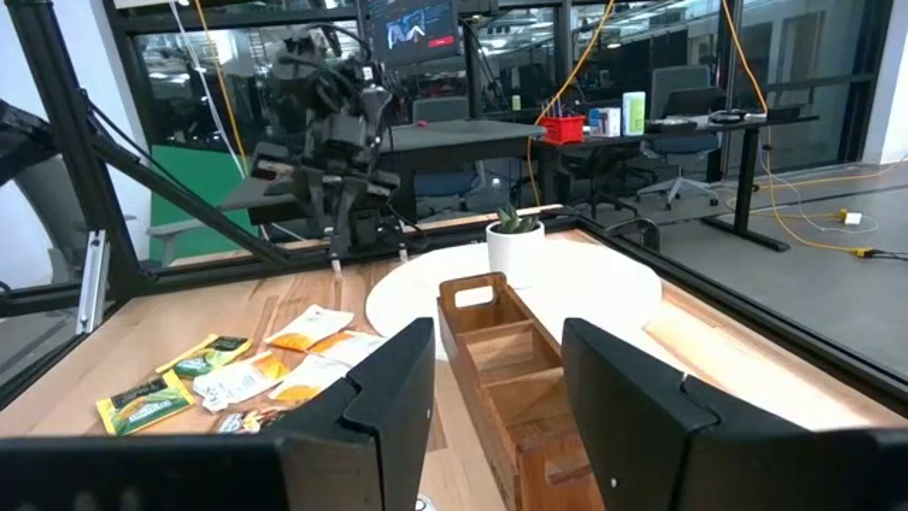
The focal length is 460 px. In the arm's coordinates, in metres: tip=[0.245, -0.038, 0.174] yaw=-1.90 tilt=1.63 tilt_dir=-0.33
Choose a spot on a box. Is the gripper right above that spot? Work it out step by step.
Box: pixel (504, 361)
Where the gripper would land: below the picture
Error right in the picture ≈ 0.008 m
Error up in the picture ≈ 0.264 m
Picture right, in the arm's axes = (cos(yaw), sin(yaw)) = (cos(-1.90), sin(-1.90)) = (-0.323, -0.946)
Picture up, in the arm's axes = (-sin(yaw), cos(yaw)) = (0.946, -0.323)
Move = error right * picture right + error up * picture up = 0.008 * (-0.323, -0.946) + 0.264 * (0.946, -0.323) = (0.247, -0.093) m
Goal = tip + move = (0.245, -0.038) + (0.247, -0.093) = (0.492, -0.131) m
Distance to move = sqrt(0.247^2 + (-0.093)^2) = 0.264 m
Lined up (within 0.02 m)? 0.264 >= 0.02, so no
